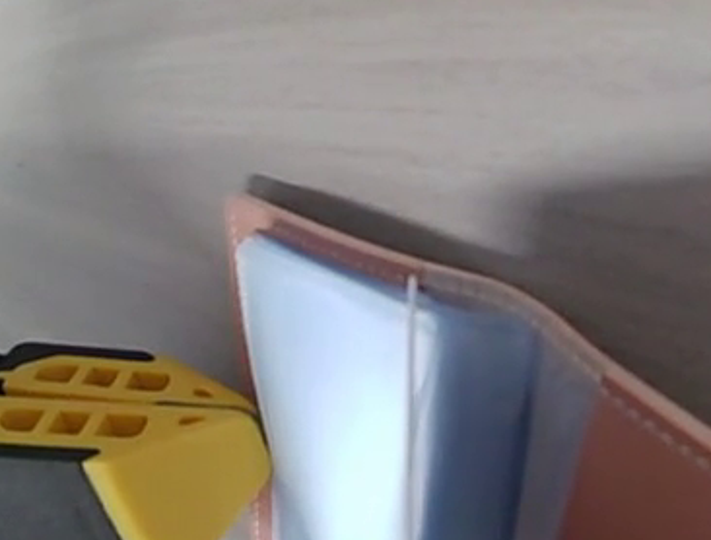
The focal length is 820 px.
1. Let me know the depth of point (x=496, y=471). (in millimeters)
The camera is 117 mm from point (x=496, y=471).
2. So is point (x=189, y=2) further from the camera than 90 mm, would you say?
Yes.
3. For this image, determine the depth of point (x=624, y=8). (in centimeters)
It's about 9.7 cm away.
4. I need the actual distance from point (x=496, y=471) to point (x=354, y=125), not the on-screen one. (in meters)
0.065 m or so.
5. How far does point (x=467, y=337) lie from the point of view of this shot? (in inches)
Its depth is about 4.3 in.
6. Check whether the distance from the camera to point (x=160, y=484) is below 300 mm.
Yes.
